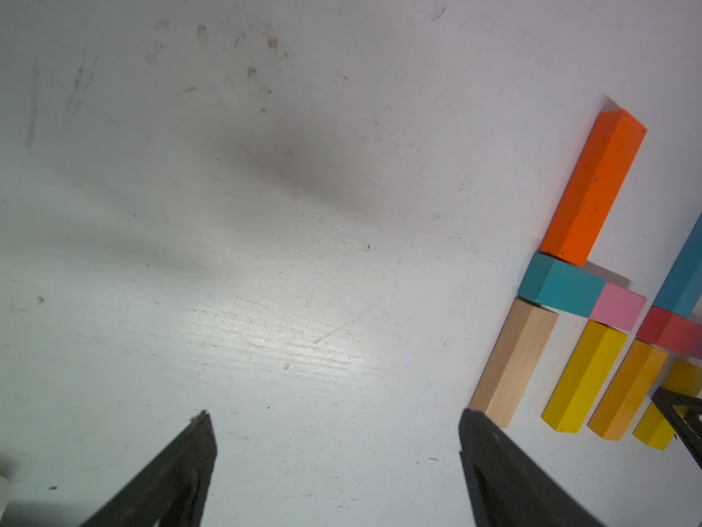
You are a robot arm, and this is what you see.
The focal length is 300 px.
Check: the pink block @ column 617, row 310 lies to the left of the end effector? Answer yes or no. no
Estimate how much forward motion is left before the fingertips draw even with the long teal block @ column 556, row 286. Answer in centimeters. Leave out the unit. 10.2
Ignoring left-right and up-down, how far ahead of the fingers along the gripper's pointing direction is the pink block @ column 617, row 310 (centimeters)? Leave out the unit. 12.0
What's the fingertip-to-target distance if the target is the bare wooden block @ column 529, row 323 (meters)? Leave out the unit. 0.159
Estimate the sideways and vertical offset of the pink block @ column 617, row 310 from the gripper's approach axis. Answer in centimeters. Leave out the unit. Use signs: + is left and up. -20.8, -4.4
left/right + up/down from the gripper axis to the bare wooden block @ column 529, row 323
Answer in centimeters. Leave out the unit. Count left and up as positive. -12.4, -3.5
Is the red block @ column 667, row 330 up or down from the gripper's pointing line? down
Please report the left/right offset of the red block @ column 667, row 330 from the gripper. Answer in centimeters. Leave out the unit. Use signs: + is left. -28.1
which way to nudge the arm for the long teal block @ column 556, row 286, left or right right
